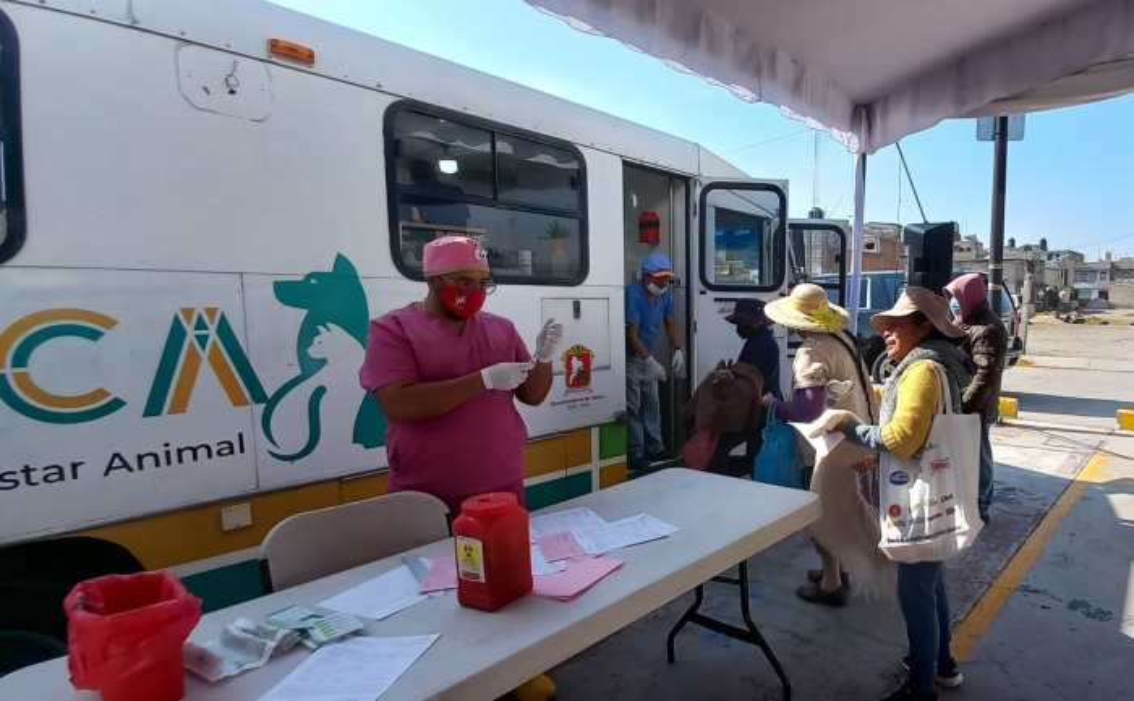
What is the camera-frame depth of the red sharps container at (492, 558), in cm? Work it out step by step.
Opposite edges: (490, 492), (497, 610)
Physical span across the line of sight ≈ 27.1 cm
Span in the image = √((497 − 490)² + (610 − 492)²) = 118 px
Focal length ≈ 640 px
Depth = focal length × physical span ÷ span in the image = 640 × 27.1 ÷ 118 = 147.0 cm
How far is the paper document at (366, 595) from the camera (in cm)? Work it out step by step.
Opposite edges: (318, 606), (407, 566)
Physical span across the line of sight ≈ 24.1 cm
Span in the image = √((407 − 318)² + (606 − 566)²) = 98 px
Depth = focal length × physical span ÷ span in the image = 640 × 24.1 ÷ 98 = 157.4 cm
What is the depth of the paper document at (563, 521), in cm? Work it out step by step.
Opposite edges: (529, 530), (601, 517)
Physical span across the line of sight ≈ 23.9 cm
Span in the image = √((601 − 529)² + (530 − 517)²) = 73 px
Depth = focal length × physical span ÷ span in the image = 640 × 23.9 ÷ 73 = 209.5 cm
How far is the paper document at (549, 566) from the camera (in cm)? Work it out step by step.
Opposite edges: (531, 562), (566, 562)
Physical span across the line of sight ≈ 9.3 cm
Span in the image = 566 − 531 = 35 px
Depth = focal length × physical span ÷ span in the image = 640 × 9.3 ÷ 35 = 170.1 cm
